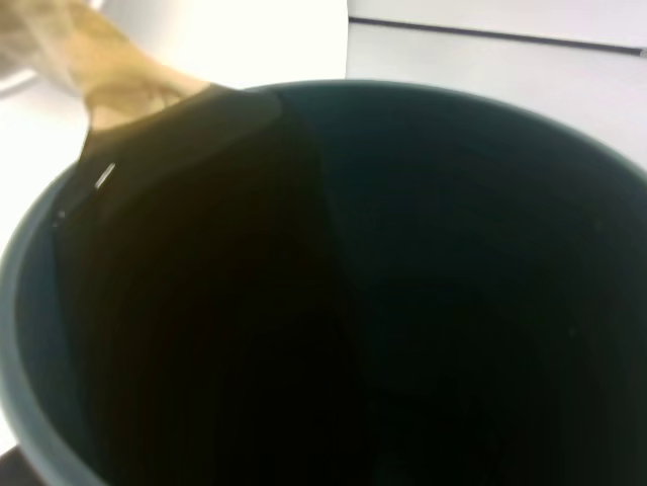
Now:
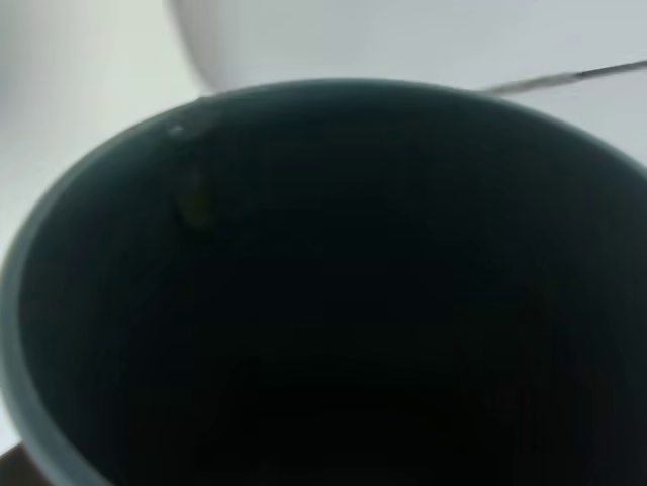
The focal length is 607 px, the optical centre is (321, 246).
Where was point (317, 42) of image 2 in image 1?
out of view
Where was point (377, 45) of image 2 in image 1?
out of view
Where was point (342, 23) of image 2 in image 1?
out of view
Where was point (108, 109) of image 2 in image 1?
out of view
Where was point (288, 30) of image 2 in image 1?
out of view
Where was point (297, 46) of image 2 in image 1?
out of view
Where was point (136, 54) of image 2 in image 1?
out of view
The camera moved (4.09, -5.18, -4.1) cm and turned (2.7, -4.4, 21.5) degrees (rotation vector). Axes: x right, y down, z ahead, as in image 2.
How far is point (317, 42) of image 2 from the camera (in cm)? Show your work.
Match in image 1: out of view, so can't triangulate
Estimated depth ≈ 35.3 cm
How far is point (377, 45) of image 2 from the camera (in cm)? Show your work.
Match in image 1: out of view, so can't triangulate
Estimated depth ≈ 33.5 cm
